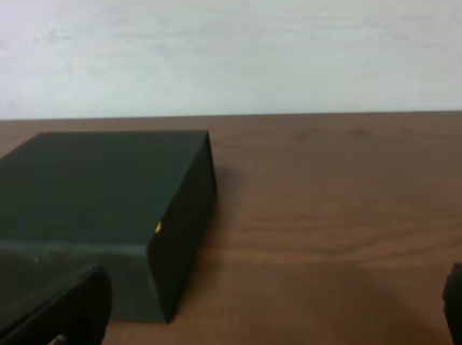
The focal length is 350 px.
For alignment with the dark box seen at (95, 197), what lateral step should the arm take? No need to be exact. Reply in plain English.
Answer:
The lateral shift required before the jaws line up with the dark box is 146mm left.
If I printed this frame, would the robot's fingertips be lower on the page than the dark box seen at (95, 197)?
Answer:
Yes.
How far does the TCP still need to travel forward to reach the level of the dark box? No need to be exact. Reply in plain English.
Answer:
Looking down the gripper's axis, the fingertips are behind the dark box by 174mm.
